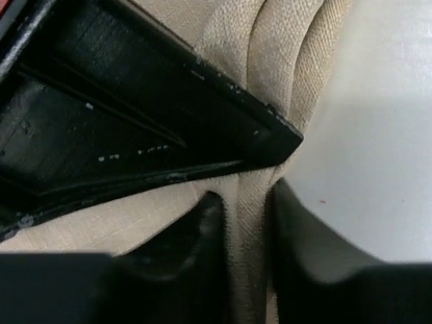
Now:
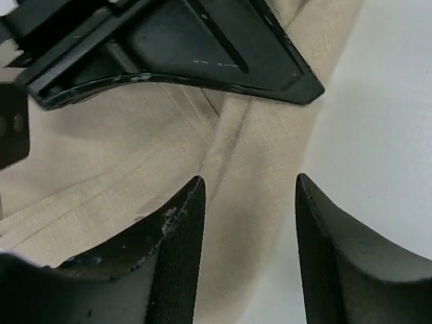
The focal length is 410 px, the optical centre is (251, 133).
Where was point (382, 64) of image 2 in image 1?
[398, 3]
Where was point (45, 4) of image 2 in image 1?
moved
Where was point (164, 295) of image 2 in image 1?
on the gripper
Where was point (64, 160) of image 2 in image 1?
hidden
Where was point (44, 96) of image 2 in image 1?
moved
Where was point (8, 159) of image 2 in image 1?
moved
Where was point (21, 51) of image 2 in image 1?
moved
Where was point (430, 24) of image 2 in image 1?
out of view
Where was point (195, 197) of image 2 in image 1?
on the gripper
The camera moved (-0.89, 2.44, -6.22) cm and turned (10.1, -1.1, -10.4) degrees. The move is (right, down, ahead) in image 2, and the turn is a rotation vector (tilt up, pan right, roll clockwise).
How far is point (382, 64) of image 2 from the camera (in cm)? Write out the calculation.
Same point in image 1: (398, 3)
Lens distortion: small
With the camera's turn undone = (398, 3) rotated by (-10.1, 1.1, 10.4) degrees = (416, 106)
Shift in y = 106 - 64 = 42 px
Pixels from centre = 106 - 133 = -27 px
Depth = (focal length * move down - pixels from centre * move ahead) / shift = (410 * 2.44 - (-27) * (-6.22)) / 42 = (1000.4 - 167.94) / 42 = 832.46 / 42 = 19.8 cm
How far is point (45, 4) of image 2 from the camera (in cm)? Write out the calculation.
Same point in image 1: it moved, so can't triangulate
Depth by eye: about 14.7 cm
